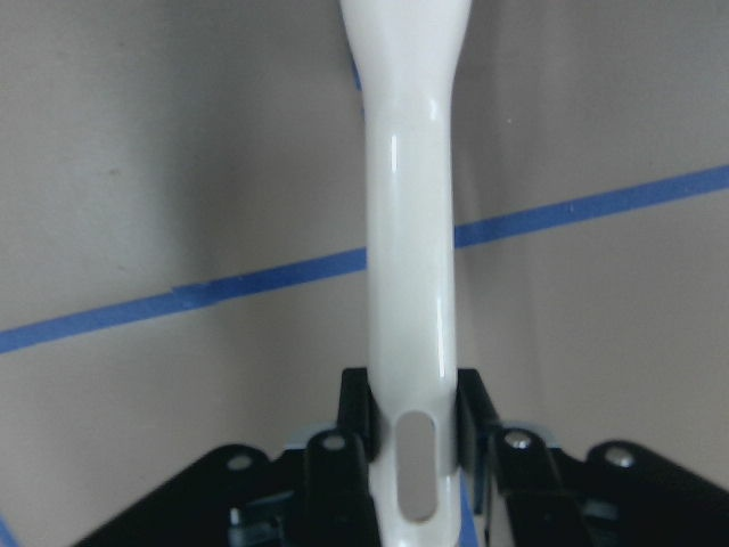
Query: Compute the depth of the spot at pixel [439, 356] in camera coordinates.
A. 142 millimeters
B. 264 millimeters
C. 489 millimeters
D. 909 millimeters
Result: A
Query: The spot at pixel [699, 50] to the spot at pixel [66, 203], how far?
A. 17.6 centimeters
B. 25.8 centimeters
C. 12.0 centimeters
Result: B
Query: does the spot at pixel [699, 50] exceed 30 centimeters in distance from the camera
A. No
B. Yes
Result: A
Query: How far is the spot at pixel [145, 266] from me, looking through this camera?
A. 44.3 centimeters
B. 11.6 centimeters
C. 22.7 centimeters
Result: C
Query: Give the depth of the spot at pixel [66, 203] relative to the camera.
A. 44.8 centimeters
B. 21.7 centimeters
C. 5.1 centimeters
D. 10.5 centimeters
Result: B
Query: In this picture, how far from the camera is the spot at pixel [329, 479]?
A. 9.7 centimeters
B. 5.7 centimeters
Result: A
